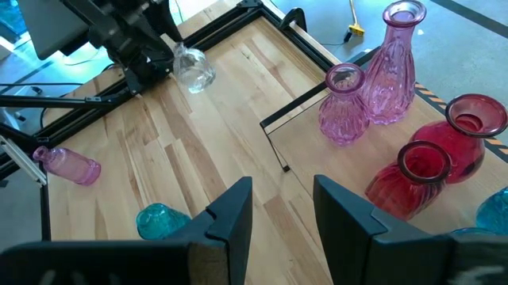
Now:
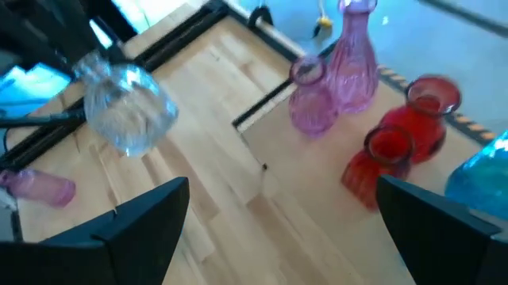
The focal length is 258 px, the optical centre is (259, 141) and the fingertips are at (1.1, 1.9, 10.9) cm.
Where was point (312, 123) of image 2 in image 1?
[341, 131]
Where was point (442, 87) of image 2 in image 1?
[486, 108]
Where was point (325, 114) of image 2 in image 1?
[355, 123]
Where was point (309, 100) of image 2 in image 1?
[340, 108]
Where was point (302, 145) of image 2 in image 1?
[329, 152]
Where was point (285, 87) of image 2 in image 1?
[316, 92]
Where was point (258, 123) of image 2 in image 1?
[285, 126]
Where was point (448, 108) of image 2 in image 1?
[492, 130]
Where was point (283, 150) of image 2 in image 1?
[309, 155]
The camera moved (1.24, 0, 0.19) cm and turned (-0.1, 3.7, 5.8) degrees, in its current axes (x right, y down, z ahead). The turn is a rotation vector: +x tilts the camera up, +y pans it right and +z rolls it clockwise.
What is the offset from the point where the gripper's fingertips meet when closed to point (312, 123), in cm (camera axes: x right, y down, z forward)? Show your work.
In image 1: (341, 131)
Lens distortion: small
Without the rotation = (341, 131) rotated by (0.1, -3.7, -5.8) degrees = (322, 123)
Parallax in x = 322 - 312 = 10 px
Pixels from centre = 322 - 259 = 63 px
Depth = (focal length · move right - pixels from centre · move ahead) / parallax = (258 · 1.24 - 63 · 0.19) / 10 = (319.92 - 11.97) / 10 = 307.95 / 10 = 30.8 cm
Right of the camera = (x - centre x) · depth / focal length = (312 - 259) · 30.8 / 258 = 6.3 cm
Down from the camera = (y - centre y) · depth / focal length = (123 - 141) · 30.8 / 258 = -2.1 cm
From the fingertips = (right, down, depth) - fingertips = (6.3, -2.1, 30.8) - (1.1, 1.9, 10.9) = (5.2, -4.0, 19.9) cm
Between the fingers? no
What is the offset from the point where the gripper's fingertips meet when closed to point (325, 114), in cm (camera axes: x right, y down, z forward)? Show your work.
In image 1: (355, 123)
Lens distortion: small
Without the rotation = (355, 123) rotated by (0.1, -3.7, -5.8) degrees = (334, 114)
Parallax in x = 334 - 325 = 9 px, too small to triangulate
Depth ≈ 30.4 cm
Right of the camera = (x - centre x) · depth / focal length = (325 - 259) · 30.4 / 258 = 7.8 cm
Down from the camera = (y - centre y) · depth / focal length = (114 - 141) · 30.4 / 258 = -3.2 cm
From the fingertips = (right, down, depth) - fingertips = (7.8, -3.2, 30.4) - (1.1, 1.9, 10.9) = (6.7, -5.1, 19.5) cm
Between the fingers? no
